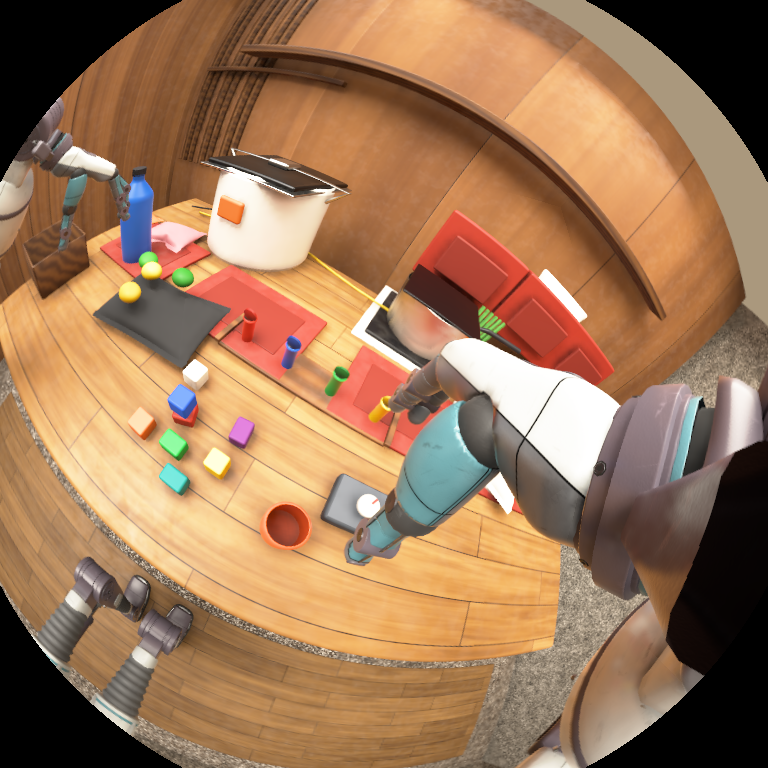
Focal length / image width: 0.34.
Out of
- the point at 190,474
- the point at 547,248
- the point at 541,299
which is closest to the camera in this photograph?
the point at 190,474

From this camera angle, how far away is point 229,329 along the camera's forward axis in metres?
0.53

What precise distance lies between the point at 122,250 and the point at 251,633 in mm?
1424

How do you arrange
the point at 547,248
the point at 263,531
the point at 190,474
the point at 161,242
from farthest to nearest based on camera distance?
the point at 547,248 → the point at 161,242 → the point at 190,474 → the point at 263,531

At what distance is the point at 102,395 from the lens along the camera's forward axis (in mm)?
302

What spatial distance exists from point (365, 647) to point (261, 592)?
21.8cm

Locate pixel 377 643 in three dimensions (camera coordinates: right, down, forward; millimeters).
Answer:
(-12, 485, 316)

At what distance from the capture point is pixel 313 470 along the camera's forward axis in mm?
481

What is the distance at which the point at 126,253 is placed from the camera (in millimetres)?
424

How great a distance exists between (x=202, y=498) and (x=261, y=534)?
12.0 cm

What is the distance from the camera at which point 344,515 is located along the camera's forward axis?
421 millimetres

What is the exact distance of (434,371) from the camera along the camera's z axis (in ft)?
0.56

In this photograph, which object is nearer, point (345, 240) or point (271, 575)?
point (271, 575)

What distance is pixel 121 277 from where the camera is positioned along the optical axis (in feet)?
1.42

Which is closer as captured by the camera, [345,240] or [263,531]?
[263,531]

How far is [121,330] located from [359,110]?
1.27m

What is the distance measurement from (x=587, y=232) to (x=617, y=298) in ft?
1.32

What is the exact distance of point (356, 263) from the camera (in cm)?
128.2

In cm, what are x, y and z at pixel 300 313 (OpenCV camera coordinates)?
(-23.4, -19.8, 69.0)

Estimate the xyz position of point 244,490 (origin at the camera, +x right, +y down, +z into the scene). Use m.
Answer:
(-0.247, 0.188, 0.390)

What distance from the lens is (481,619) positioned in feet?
1.38

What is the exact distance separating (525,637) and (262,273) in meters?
1.38

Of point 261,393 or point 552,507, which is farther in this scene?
point 261,393
